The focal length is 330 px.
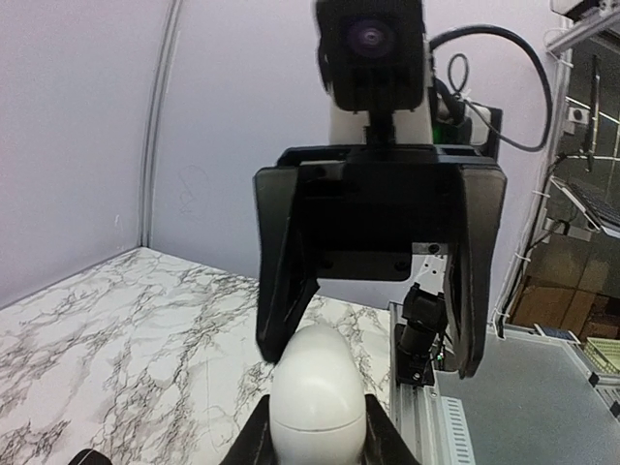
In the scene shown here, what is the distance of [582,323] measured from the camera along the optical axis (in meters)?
2.218

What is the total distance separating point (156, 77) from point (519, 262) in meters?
1.076

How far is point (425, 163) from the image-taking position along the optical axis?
0.128 metres

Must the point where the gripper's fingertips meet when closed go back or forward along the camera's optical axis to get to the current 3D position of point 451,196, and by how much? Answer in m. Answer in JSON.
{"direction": "forward", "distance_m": 0.039}

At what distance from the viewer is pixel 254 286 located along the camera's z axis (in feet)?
2.487

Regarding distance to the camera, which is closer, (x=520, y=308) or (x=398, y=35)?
(x=398, y=35)

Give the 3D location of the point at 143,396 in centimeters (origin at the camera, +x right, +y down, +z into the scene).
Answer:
(-23.2, 21.3, 36.5)

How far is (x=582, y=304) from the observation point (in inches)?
86.04

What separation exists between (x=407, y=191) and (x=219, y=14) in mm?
872

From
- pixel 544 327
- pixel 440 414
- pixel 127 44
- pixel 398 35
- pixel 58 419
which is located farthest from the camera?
pixel 544 327

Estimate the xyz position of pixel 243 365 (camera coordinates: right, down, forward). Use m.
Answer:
(-0.114, 0.199, 0.480)

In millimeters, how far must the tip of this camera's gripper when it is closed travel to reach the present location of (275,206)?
75

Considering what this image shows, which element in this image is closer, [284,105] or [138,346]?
[138,346]

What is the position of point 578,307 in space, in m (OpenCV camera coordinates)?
(2.320, 0.604, 2.201)

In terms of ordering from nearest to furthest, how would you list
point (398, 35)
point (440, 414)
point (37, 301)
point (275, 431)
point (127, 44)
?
1. point (275, 431)
2. point (398, 35)
3. point (440, 414)
4. point (37, 301)
5. point (127, 44)

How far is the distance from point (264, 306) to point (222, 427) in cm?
34.4

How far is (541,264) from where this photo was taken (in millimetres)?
2214

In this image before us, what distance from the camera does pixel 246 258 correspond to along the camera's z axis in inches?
33.65

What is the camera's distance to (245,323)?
23.66 inches

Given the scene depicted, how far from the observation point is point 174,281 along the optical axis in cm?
70.1

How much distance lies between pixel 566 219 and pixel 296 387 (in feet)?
2.773

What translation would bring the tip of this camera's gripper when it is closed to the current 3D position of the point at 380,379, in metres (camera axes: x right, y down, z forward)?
(0.105, 0.178, 0.407)

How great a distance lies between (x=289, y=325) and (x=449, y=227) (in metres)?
0.088

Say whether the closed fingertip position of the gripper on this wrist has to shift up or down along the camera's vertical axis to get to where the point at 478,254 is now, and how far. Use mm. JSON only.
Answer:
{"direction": "up", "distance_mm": 48}

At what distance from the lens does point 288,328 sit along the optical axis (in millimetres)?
118

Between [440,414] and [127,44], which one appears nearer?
[440,414]

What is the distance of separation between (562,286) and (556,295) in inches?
3.81
